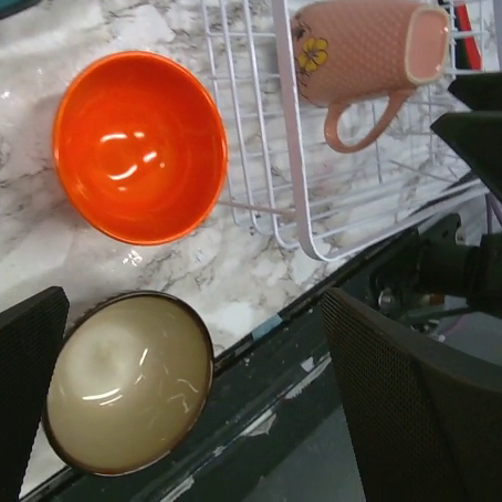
1. If the next step is grabbing the pinkish-tan mug, which way, left or right in the camera image, should the gripper head?
Right
2. Reading the photo right to left like a line of Arabic text, do you come to the pinkish-tan mug before or after the photo's centre?
Before
